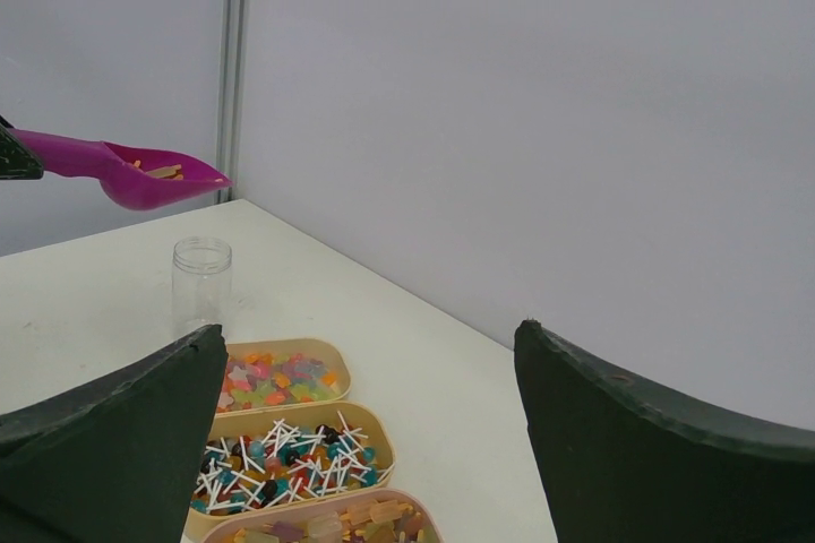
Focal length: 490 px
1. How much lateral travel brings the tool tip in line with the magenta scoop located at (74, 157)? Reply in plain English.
With respect to the gripper tips, the lateral displacement of the magenta scoop located at (74, 157) is 0.203m left.
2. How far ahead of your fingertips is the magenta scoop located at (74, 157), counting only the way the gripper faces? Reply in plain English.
In the pointing direction, the distance still to close between the jaws and the magenta scoop located at (74, 157) is 0.192m.
